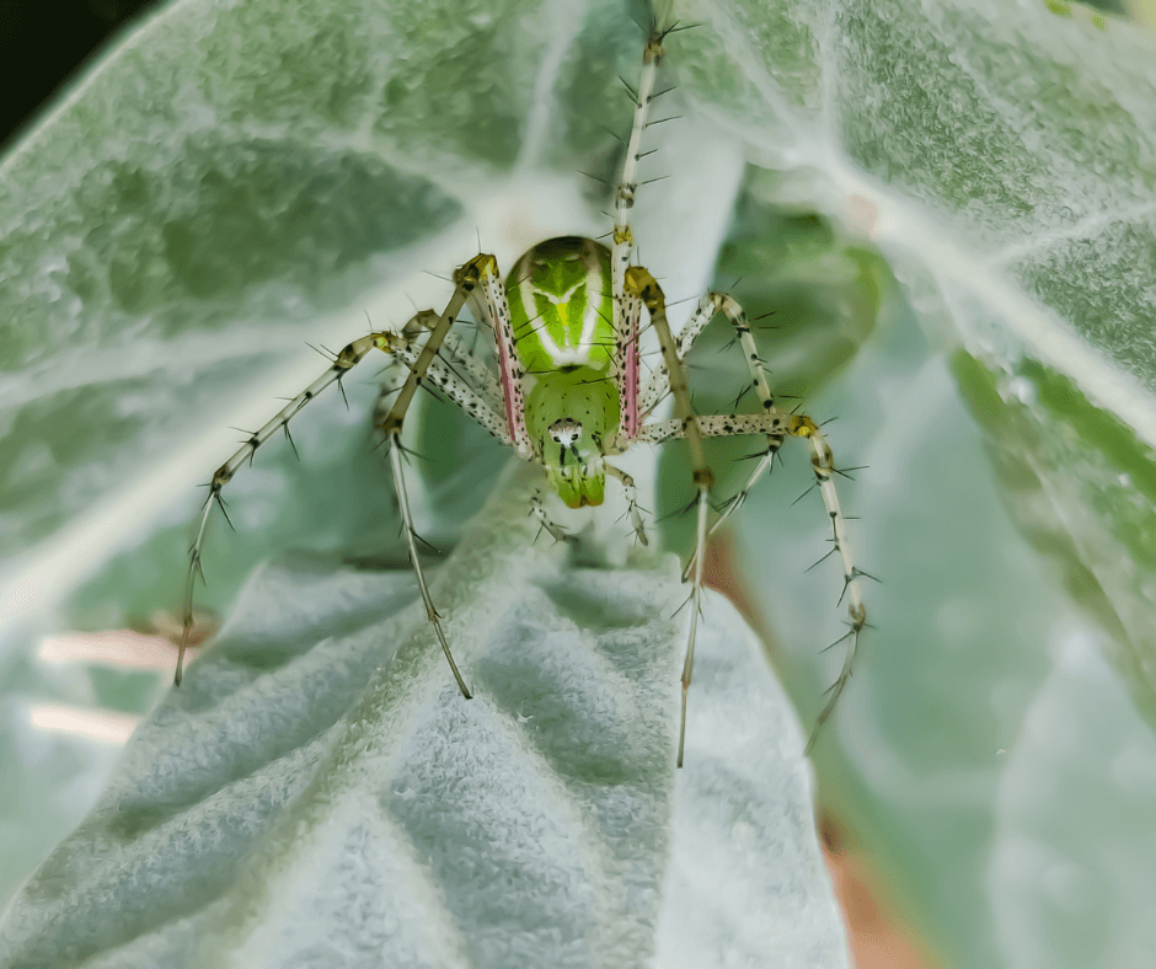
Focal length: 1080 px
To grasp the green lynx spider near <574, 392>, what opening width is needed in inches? 1.4
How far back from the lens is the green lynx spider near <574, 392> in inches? 2.3
